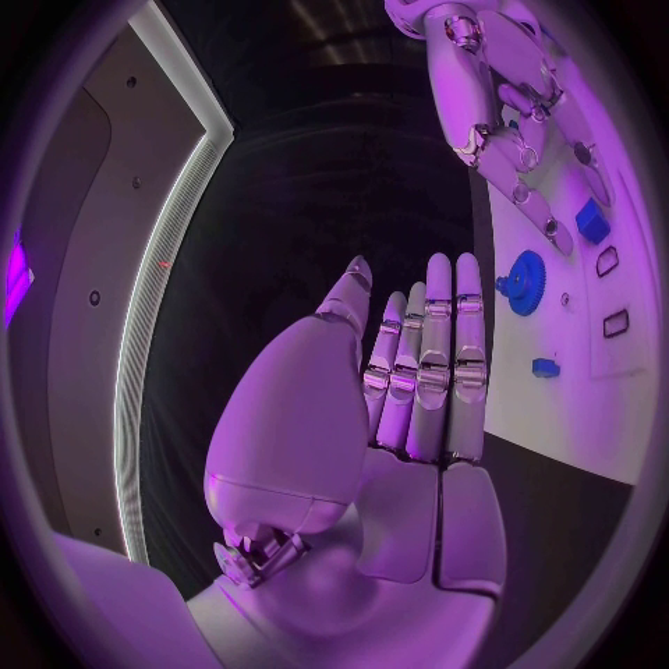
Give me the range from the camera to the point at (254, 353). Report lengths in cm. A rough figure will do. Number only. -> 65
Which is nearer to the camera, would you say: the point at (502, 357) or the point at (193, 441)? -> point at (502, 357)
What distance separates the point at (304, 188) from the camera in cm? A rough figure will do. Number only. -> 75
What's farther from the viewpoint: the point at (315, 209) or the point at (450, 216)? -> point at (315, 209)
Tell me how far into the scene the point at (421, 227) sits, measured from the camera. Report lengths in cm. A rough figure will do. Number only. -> 57
